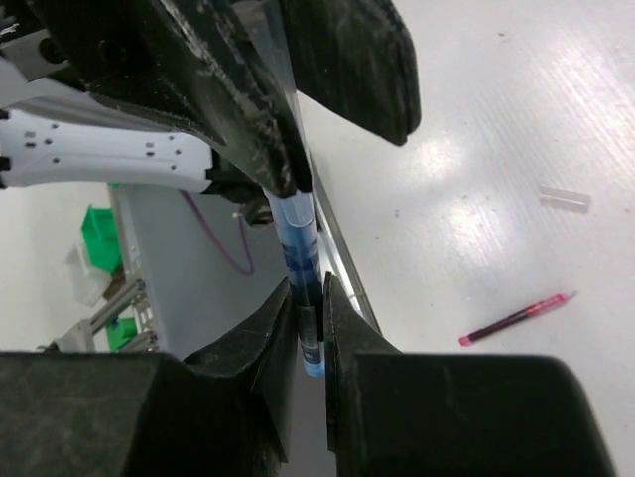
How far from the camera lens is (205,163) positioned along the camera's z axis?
44.8 cm

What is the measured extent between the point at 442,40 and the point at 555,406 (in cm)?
48.8

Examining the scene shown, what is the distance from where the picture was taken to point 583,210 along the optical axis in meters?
0.35

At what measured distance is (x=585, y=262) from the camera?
35.2 centimetres

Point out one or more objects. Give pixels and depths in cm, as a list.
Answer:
- dark blue pen (299,256): 11.0 cm

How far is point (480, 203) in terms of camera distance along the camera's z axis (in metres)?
0.41

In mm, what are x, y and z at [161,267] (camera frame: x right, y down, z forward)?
(-341, 65, 811)

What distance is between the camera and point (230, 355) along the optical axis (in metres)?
0.07

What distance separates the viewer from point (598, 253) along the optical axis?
13.59 inches

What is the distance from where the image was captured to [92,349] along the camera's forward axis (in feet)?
3.13

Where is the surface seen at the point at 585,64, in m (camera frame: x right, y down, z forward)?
(0.241, -0.159, 0.355)

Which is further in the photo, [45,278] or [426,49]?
[45,278]

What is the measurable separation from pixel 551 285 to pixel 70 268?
1.38 meters

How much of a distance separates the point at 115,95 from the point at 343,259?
1.452 ft

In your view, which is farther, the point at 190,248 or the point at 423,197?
the point at 190,248

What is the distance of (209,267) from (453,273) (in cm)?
44.6

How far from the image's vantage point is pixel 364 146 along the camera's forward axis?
0.51 m

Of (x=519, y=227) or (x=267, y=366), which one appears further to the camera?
(x=519, y=227)
